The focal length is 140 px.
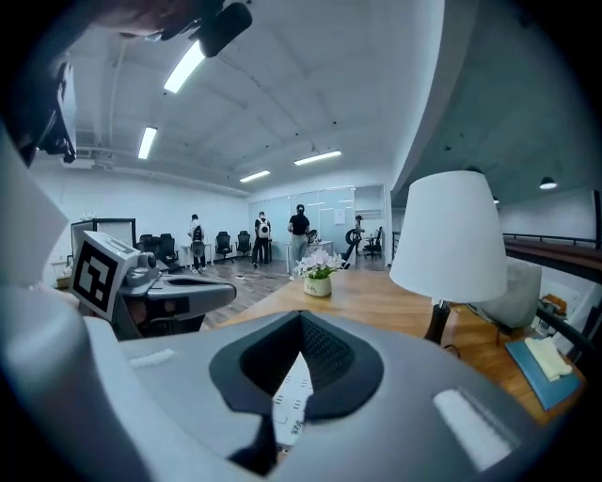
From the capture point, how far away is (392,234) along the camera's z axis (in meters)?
3.805

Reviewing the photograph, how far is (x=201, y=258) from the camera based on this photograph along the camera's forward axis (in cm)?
392.2

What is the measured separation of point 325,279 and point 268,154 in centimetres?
482.8

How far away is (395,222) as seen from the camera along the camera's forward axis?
16.730ft

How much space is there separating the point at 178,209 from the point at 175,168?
1.321m

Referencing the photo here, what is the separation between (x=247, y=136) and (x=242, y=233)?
355.5 centimetres

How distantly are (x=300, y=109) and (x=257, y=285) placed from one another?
3.867 m

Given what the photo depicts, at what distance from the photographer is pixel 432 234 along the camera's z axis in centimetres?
15.2

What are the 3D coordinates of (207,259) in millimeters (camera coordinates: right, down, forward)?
(-3239, 636, 4453)

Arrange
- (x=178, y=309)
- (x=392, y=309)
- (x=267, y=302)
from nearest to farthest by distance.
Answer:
1. (x=178, y=309)
2. (x=392, y=309)
3. (x=267, y=302)

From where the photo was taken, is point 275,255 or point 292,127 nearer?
point 292,127

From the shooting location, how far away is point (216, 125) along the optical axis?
8.525ft

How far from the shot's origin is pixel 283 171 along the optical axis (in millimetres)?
4924

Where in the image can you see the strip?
[291, 400]

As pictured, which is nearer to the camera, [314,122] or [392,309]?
[392,309]

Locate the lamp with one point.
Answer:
(451,234)

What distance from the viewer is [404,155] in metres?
1.827

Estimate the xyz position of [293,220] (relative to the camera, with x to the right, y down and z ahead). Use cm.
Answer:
(-13.2, -42.5, 294.9)

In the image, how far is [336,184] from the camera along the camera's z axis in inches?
162.70
